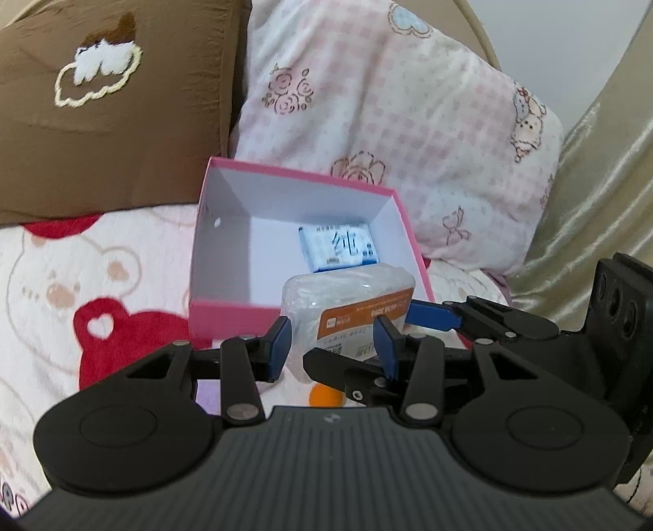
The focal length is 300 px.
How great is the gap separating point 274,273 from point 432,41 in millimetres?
414

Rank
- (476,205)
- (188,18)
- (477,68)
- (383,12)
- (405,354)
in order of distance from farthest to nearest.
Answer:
1. (476,205)
2. (477,68)
3. (383,12)
4. (188,18)
5. (405,354)

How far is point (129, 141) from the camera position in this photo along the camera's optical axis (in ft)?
1.039

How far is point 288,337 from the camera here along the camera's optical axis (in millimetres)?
129

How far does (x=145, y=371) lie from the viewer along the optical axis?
72 mm

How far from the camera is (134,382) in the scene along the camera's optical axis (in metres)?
0.062

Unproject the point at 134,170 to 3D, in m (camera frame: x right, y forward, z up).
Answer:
(-0.266, 0.344, 0.111)

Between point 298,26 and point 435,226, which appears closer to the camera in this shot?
point 298,26

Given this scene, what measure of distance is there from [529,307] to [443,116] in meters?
0.712

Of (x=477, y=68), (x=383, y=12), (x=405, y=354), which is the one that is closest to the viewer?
(x=405, y=354)

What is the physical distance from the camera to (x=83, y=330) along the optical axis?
0.271 metres

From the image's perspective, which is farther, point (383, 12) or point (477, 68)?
point (477, 68)

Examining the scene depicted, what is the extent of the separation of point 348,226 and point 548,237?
2.278 ft

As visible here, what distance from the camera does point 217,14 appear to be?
0.929 ft

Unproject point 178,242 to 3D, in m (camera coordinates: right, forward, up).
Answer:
(-0.211, 0.391, 0.014)

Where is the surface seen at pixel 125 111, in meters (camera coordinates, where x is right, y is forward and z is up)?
(-0.261, 0.294, 0.179)

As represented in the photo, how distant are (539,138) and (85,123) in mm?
744

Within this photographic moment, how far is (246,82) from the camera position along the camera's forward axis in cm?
39.2

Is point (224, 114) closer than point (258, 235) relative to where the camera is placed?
Yes

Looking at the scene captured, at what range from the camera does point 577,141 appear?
0.629m

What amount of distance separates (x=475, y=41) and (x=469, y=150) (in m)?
0.215

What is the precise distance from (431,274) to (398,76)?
344 mm

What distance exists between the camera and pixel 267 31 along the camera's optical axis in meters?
0.332
